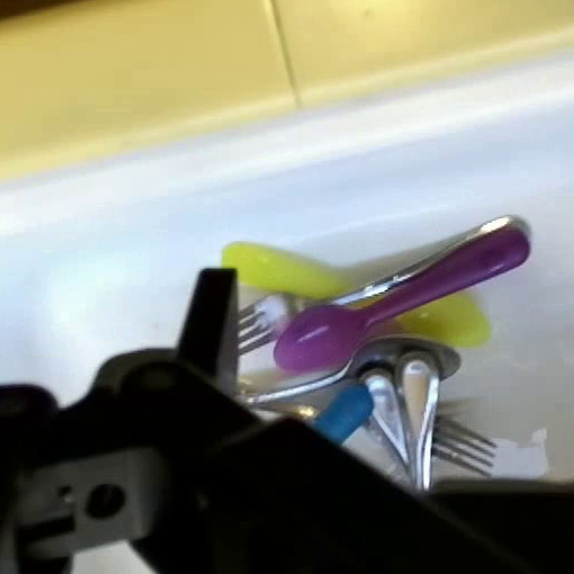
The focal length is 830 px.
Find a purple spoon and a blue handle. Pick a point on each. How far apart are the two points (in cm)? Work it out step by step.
Purple spoon: at (325, 330), depth ≈ 47.2 cm
Blue handle: at (346, 414), depth ≈ 48.5 cm
Offset in the image plane ≈ 5.3 cm
Depth offset = 48.5 - 47.2 = 1.3 cm
Straight-line distance = sqrt(offset in the image plane^2 + depth offset^2) = sqrt(5.3^2 + 1.3^2) = 5.5 cm
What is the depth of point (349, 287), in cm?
48.2
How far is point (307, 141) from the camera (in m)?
0.309
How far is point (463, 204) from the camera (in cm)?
46.9
